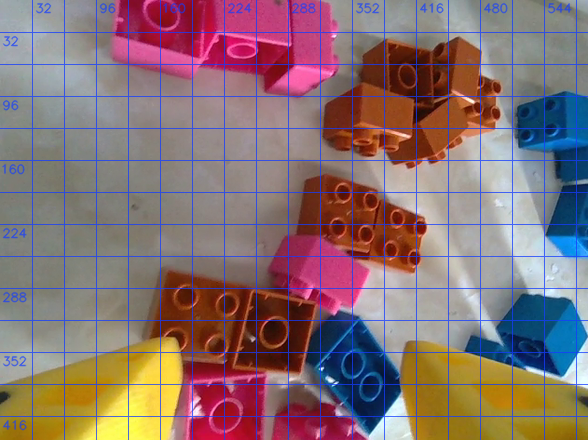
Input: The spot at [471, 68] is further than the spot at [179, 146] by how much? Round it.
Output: 4 cm.
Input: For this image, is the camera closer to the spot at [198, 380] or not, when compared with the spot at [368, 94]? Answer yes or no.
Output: Yes.
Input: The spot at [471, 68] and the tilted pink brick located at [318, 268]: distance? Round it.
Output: 14 cm.
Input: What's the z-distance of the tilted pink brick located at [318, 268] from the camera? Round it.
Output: 15 cm.
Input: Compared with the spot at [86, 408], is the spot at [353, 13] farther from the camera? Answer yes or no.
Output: Yes.
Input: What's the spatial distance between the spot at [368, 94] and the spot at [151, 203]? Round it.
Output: 11 cm.
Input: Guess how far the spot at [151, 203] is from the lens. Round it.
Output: 15 cm.
